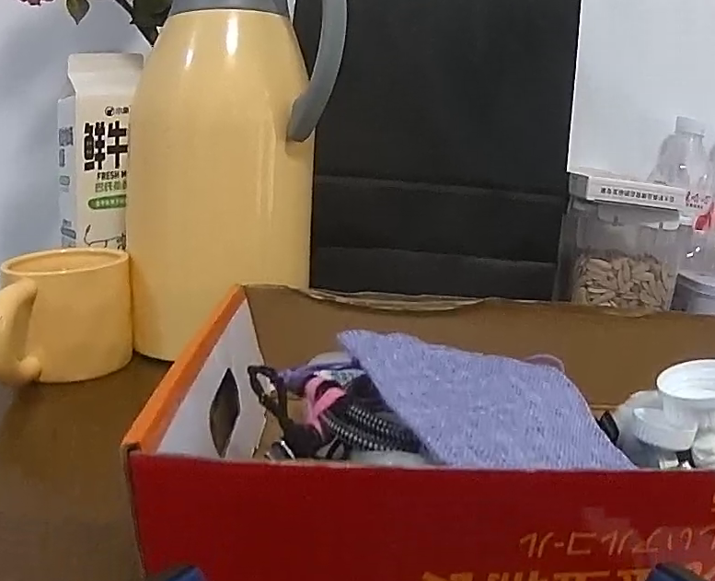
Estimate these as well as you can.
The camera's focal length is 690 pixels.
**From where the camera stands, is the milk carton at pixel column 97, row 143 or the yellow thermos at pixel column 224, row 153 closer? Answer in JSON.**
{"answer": "yellow thermos"}

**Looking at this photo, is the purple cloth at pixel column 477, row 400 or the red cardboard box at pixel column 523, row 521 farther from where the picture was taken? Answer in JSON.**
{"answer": "purple cloth"}

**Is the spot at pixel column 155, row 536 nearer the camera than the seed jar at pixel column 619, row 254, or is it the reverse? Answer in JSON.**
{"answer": "spot at pixel column 155, row 536"}

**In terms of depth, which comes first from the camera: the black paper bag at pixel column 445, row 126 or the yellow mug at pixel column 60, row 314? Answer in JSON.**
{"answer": "yellow mug"}

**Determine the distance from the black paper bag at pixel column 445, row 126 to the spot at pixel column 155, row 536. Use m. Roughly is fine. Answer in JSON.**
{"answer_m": 0.48}

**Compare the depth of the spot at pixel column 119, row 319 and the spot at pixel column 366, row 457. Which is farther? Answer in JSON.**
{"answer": "spot at pixel column 119, row 319"}

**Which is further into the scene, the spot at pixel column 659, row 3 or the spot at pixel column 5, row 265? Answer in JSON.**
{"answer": "spot at pixel column 659, row 3"}

